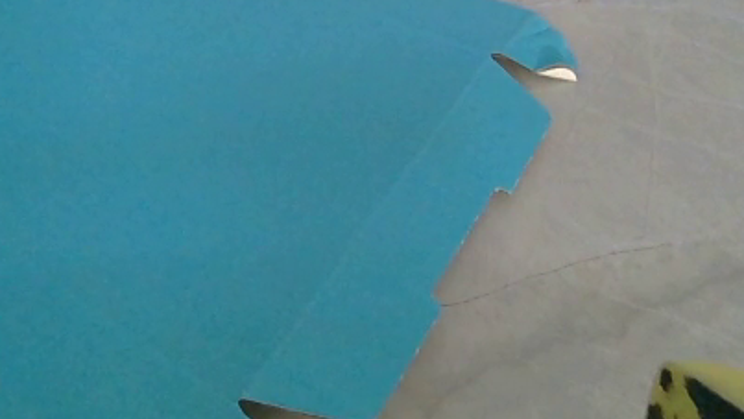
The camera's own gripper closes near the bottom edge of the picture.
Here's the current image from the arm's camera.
How far would my fingertips travel in a straight line to get to the paper box @ (98, 222)? Give it in meters. Tell me briefly. -> About 0.111m from the paper box @ (98, 222).
